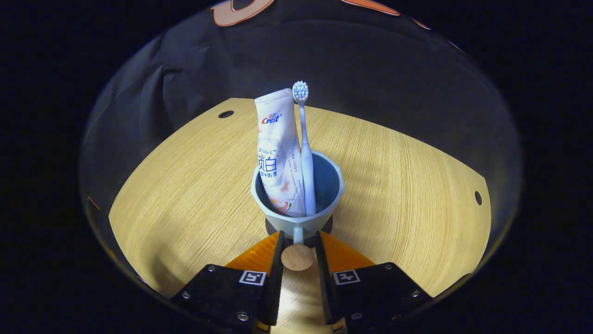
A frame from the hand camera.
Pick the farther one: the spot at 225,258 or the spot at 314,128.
The spot at 314,128.
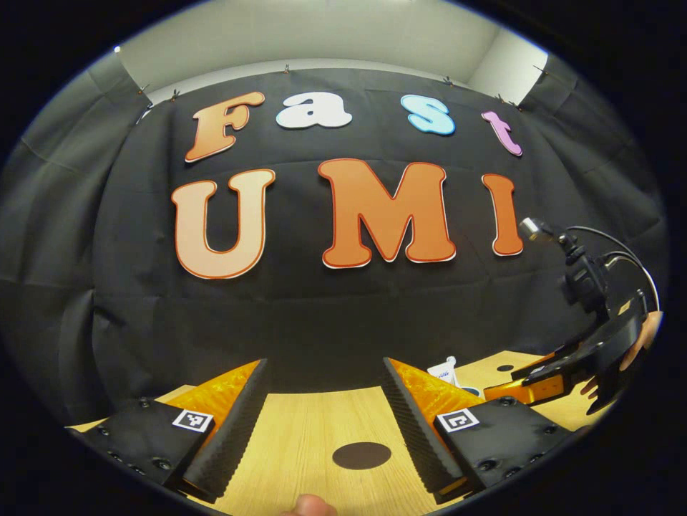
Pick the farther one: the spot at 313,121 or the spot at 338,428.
The spot at 313,121.
